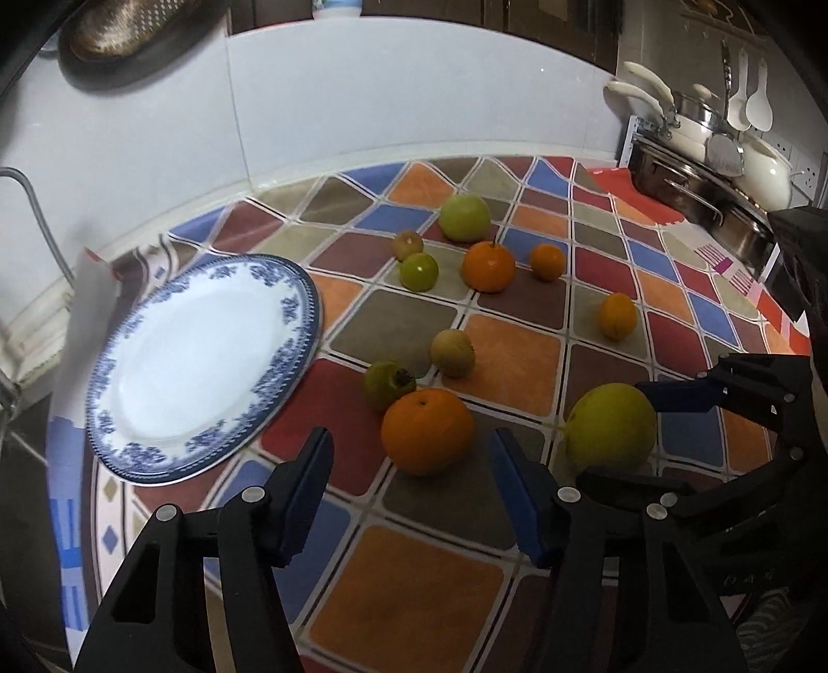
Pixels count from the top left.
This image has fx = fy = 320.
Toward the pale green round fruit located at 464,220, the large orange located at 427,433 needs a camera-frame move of 4.2 centimetres right, 15.4 centimetres up and 14.0 centimetres forward.
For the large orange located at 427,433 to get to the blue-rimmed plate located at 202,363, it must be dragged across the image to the left.
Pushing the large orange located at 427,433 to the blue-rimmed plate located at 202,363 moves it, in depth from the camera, farther
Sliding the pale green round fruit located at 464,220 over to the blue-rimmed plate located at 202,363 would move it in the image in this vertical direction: down.
